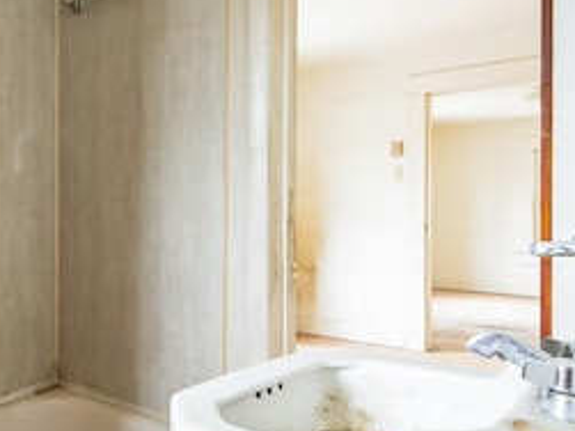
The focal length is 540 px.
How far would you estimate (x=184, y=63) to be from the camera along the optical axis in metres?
1.70

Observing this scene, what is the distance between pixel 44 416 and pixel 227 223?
0.97 meters

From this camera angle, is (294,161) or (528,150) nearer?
(294,161)

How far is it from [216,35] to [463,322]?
480cm

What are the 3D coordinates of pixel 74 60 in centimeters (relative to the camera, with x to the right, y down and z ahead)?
(-80, -59, 189)

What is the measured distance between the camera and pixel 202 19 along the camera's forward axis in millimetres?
1668

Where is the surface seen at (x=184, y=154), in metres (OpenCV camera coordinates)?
(-0.34, -0.19, 1.70)

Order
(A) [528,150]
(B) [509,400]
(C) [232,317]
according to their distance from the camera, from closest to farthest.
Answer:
(B) [509,400]
(C) [232,317]
(A) [528,150]

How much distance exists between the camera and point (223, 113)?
1.65 metres

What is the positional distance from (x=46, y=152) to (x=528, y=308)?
20.5 ft

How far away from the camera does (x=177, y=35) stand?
170 centimetres

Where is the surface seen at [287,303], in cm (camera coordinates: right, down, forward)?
(-3, 26, 165)

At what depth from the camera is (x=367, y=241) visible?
470 centimetres

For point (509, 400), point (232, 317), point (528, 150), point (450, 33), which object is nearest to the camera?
point (509, 400)

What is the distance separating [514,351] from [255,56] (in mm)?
1073

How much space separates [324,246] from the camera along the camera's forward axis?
490 cm

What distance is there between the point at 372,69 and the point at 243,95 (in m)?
3.26

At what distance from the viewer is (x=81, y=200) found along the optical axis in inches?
74.1

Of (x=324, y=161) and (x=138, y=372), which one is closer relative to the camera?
(x=138, y=372)

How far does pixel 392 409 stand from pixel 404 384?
0.05 metres

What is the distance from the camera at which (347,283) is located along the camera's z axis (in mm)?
4778

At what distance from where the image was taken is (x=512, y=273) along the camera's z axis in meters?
8.09

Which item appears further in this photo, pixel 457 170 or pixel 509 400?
pixel 457 170
